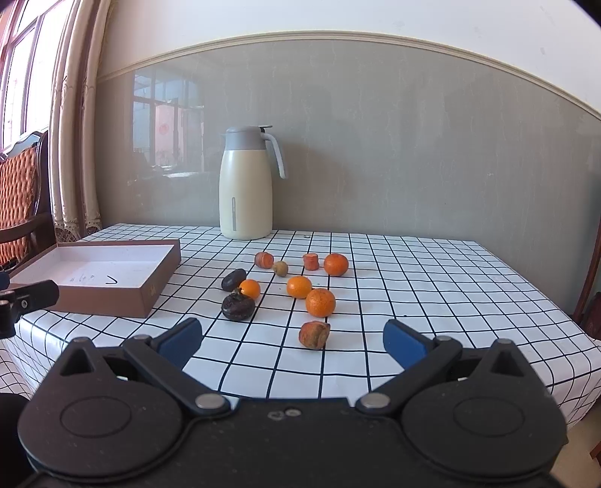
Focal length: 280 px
If you measured straight from the surface at (257, 201) to the surface at (529, 220) with a ruler, what would you get? (Unit: centimetres)
83.6 centimetres or so.
If you measured straight from the surface at (340, 258) to the surface at (121, 341) with a ruler, what would you get? (Unit: centimetres)
36.5 centimetres or so.
If you measured straight from the surface at (92, 200) to the surface at (487, 369) with a ruler, what would you get? (Unit: centimetres)
106.4 centimetres or so.
I need to know: is the surface at (529, 220) over 40 centimetres from the camera? Yes or no?
yes
Depth of the surface at (121, 341) from the viewer? (Unit: centimetres)
I'd estimate 28.9 centimetres.
Report the depth value at the surface at (340, 258). (Unit: centimetres)
Maybe 47.8 centimetres.
What's the camera-distance offset of the surface at (92, 200) beyond the surface at (487, 369)? (Unit: centimetres)
Around 71.5 centimetres deeper.
distance from camera to the surface at (314, 129)? (Unit: centimetres)
I'd estimate 68.9 centimetres.
